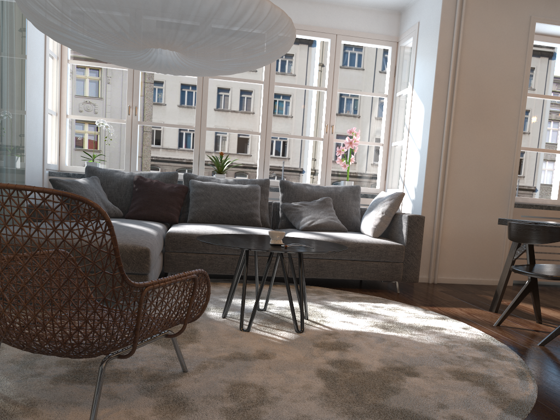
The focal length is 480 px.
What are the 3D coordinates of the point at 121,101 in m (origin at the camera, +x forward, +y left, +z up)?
(59.06, 19.00, 12.91)

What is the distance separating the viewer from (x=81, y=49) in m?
2.75

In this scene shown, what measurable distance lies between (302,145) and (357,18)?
52984 millimetres

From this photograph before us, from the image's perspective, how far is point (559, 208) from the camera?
479 cm

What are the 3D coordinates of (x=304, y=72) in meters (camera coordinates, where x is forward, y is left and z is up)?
(57.77, -2.80, 15.95)

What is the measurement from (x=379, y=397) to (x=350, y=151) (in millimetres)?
3690

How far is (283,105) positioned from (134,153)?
54.6m

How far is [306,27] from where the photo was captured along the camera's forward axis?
525cm

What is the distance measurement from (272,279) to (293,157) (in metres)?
55.7

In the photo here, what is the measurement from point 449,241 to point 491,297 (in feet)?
2.39

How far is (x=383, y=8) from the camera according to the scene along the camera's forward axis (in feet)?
17.6

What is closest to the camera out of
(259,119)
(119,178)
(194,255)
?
(194,255)

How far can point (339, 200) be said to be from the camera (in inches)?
185

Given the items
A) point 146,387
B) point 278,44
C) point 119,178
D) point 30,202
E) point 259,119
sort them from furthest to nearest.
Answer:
point 259,119
point 119,178
point 278,44
point 146,387
point 30,202

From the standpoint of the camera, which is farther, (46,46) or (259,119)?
(259,119)

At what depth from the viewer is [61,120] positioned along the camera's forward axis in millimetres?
4885

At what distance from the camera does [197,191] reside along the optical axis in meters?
4.35

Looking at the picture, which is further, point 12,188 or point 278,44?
point 278,44

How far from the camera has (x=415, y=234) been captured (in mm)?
3941

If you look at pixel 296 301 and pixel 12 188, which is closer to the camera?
pixel 12 188

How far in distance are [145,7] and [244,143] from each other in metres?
57.5

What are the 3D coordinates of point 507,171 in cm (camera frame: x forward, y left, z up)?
(468, -218, 37)

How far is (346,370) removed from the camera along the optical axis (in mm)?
2036
